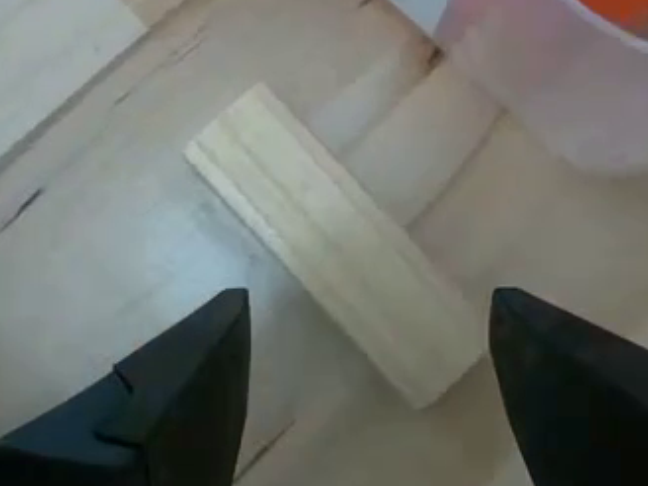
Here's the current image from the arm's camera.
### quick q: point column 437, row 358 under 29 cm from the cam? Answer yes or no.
Yes

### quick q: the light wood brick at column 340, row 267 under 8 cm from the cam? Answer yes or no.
No

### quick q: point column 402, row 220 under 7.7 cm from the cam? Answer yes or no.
No

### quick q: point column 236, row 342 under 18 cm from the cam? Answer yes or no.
Yes

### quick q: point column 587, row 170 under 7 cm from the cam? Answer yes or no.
No

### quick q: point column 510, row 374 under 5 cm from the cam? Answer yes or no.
No

